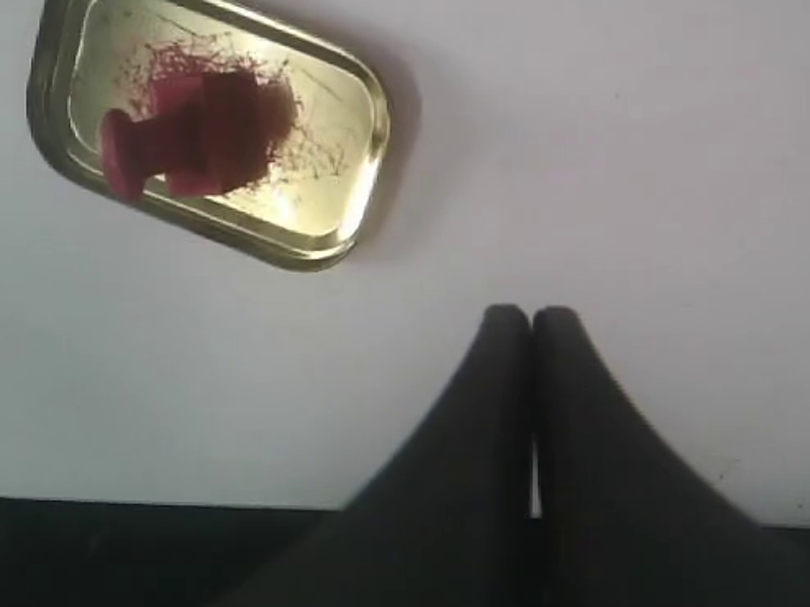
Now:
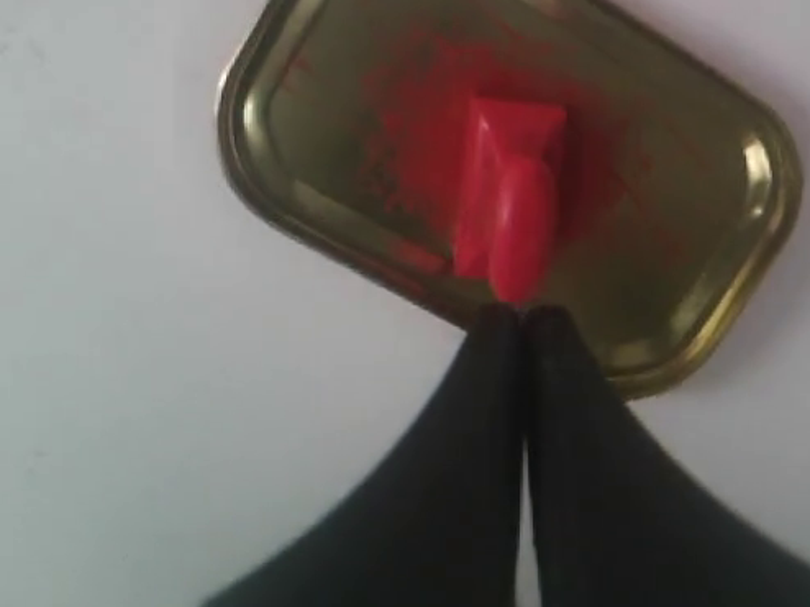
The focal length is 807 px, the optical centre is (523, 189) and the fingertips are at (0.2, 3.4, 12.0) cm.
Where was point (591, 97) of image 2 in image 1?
[250, 64]
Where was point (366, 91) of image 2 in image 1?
[115, 87]
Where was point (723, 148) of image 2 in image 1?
[347, 83]
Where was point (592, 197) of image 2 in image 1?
[271, 133]
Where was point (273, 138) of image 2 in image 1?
[70, 127]
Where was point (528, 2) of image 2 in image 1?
[194, 10]
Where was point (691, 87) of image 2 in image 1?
[309, 45]
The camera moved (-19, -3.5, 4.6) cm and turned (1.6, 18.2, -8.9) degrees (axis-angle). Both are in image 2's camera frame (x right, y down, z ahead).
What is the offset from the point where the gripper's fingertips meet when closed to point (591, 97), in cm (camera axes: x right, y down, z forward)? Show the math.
Same point in image 1: (250, 64)
Lens distortion: small
Without the rotation = (250, 64) rotated by (-1.6, -18.2, 8.9) degrees = (-52, -3)
Shift in x = -52 − 591 = -643 px
Pixels from centre = -52 − 523 = -575 px
Depth = (focal length × move right − pixels from centre × move ahead) / shift = (807 × (-19) − (-575) × 4.6) / (-643) = (-15333 − (-2645)) / (-643) = -12688 / (-643) = 19.7 cm
Right of the camera = (x − centre x) × depth / focal length = (591 − 523) × 19.7 / 807 = 1.7 cm
Down from the camera = (y − centre y) × depth / focal length = (97 − 189) × 19.7 / 807 = -2.2 cm
From the fingertips = (right, down, depth) − fingertips = (1.7, -2.2, 19.7) − (0.2, 3.4, 12.0) = (1.5, -5.6, 7.7) cm
Is that point where the fingertips would close? no
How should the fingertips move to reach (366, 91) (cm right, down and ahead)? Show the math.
Same point in image 1: (115, 87)
Lens distortion: small
Without the rotation = (115, 87) rotated by (-1.6, -18.2, 8.9) degrees = (-252, -14)
Shift in x = -252 − 366 = -618 px
Pixels from centre = -252 − 523 = -775 px
Depth = (focal length × move right − pixels from centre × move ahead) / shift = (807 × (-19) − (-775) × 4.6) / (-618) = (-15333 − (-3565)) / (-618) = -11768 / (-618) = 19.0 cm
Right of the camera = (x − centre x) × depth / focal length = (366 − 523) × 19.0 / 807 = -3.7 cm
Down from the camera = (y − centre y) × depth / focal length = (91 − 189) × 19.0 / 807 = -2.3 cm
From the fingertips = (right, down, depth) − fingertips = (-3.7, -2.3, 19.0) − (0.2, 3.4, 12.0) = (-3.9, -5.7, 7.0) cm
Is that point where the fingertips would close? no
